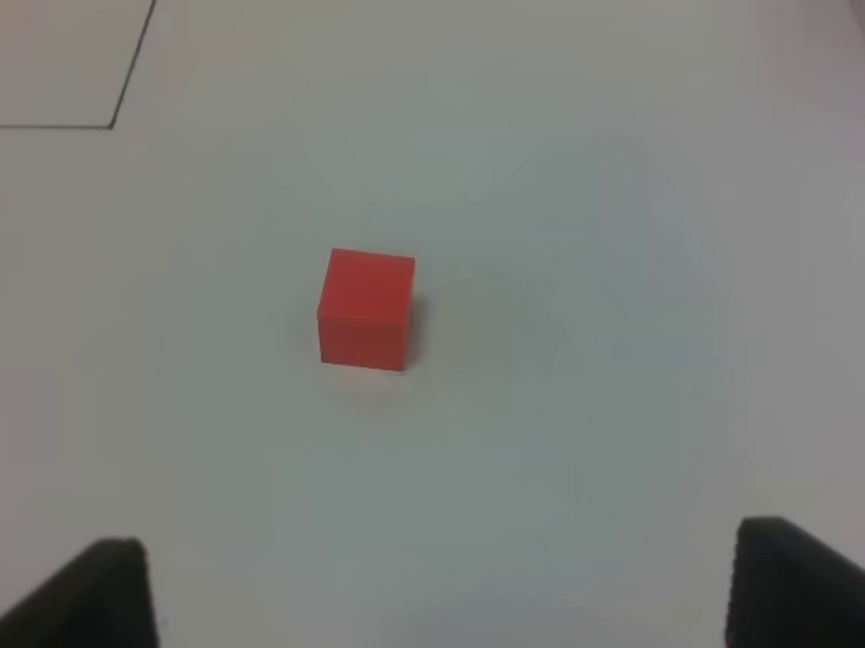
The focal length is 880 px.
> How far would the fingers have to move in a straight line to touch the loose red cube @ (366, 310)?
26.8 centimetres
